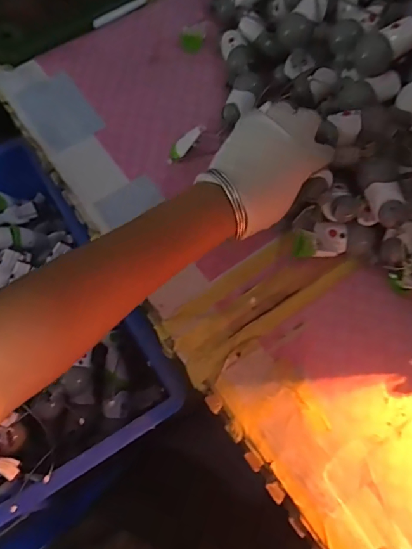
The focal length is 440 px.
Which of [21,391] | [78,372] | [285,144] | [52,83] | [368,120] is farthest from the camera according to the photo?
[52,83]

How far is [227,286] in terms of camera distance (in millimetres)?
439

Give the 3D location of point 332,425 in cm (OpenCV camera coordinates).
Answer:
(11.0, 13.2, 38.3)

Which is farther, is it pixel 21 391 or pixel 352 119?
pixel 352 119

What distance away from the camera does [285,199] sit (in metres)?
0.368

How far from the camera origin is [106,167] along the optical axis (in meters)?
0.493

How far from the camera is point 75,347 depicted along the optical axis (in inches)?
12.27

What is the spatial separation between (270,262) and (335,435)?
172mm

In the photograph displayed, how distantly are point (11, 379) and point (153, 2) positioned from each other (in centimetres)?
54.9

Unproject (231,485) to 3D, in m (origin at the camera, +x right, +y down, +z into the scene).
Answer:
(0.028, 0.233, 0.483)

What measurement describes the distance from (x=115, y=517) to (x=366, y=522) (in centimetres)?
26.0

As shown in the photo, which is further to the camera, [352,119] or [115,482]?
[115,482]

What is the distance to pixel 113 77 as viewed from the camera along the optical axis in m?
0.549

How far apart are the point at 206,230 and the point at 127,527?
328mm

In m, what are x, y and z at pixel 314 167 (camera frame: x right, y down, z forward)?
(0.096, -0.095, 0.386)

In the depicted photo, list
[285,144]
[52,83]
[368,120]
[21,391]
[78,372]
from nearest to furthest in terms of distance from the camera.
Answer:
[21,391]
[285,144]
[368,120]
[78,372]
[52,83]

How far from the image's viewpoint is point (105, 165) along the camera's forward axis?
49.3cm

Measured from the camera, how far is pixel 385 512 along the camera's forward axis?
0.358m

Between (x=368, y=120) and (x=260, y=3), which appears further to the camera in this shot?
(x=260, y=3)

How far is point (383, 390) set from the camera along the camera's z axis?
39.5 cm

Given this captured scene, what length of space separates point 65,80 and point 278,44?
0.865 ft

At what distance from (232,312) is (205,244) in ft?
0.360

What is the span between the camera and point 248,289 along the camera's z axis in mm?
435
